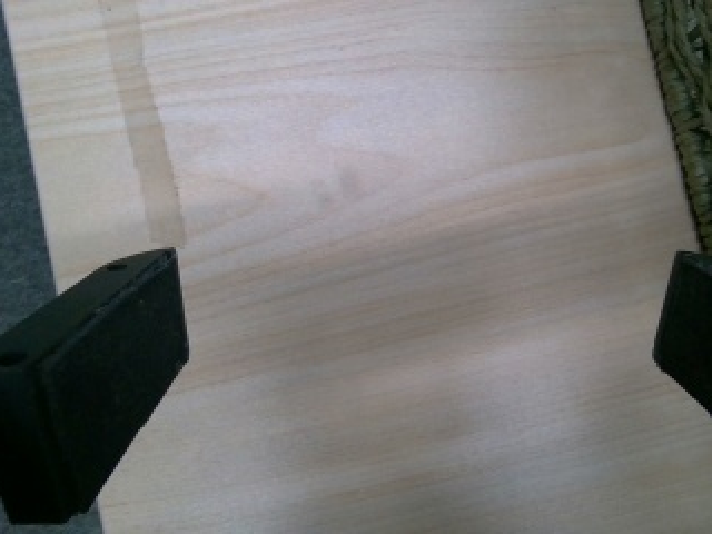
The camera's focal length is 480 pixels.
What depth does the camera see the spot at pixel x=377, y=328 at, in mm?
134 mm.
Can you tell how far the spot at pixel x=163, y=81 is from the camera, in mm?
139 mm.
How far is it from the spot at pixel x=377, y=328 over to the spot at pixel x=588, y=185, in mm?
75 mm.
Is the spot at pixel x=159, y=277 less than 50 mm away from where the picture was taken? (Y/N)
N.
